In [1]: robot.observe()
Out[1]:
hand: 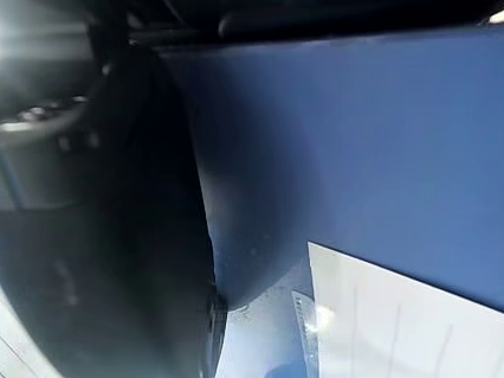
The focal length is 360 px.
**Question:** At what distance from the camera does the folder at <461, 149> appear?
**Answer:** 0.049 m, roughly.

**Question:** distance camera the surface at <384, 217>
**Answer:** Close to 0.062 m.

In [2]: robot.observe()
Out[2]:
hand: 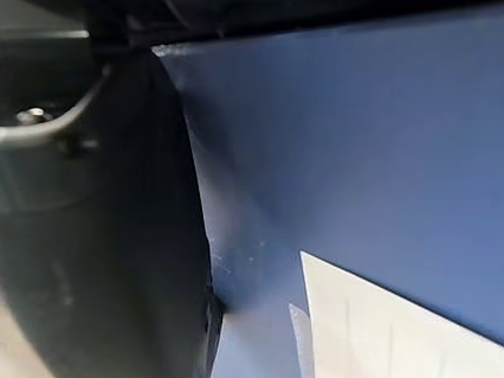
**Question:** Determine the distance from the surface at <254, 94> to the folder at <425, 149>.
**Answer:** Roughly 0.030 m in a straight line.

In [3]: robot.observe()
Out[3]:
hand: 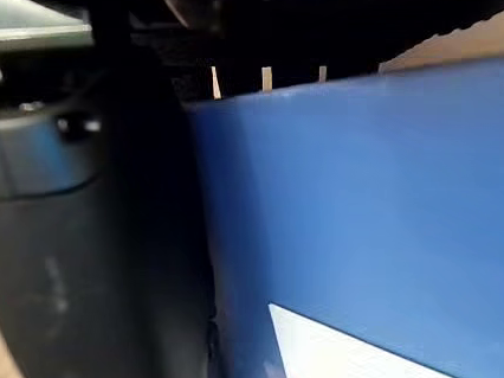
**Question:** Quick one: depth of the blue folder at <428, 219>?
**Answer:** 0.057 m.

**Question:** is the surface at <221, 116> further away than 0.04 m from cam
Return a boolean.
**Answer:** True

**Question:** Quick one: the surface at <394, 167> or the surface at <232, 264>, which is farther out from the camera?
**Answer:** Farther: the surface at <232, 264>

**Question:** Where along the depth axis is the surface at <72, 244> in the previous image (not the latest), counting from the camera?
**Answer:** Looks like 0.055 m.

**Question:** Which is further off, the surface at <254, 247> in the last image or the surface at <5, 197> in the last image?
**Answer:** I think the surface at <254, 247> in the last image.

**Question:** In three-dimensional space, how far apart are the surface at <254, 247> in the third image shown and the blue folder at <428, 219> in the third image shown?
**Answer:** My estimate is 0.036 m.

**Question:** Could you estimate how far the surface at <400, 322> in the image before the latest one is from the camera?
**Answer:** About 0.062 m.

